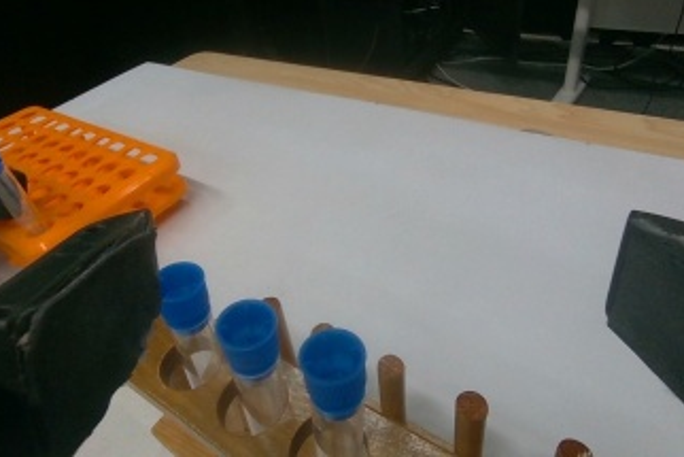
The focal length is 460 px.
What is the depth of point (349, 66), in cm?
166.3
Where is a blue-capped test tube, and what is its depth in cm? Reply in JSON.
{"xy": [334, 353], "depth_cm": 11.4}
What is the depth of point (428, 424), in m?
0.217
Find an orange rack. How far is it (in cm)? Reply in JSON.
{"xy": [98, 175], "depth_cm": 35.0}
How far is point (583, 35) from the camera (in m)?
1.481
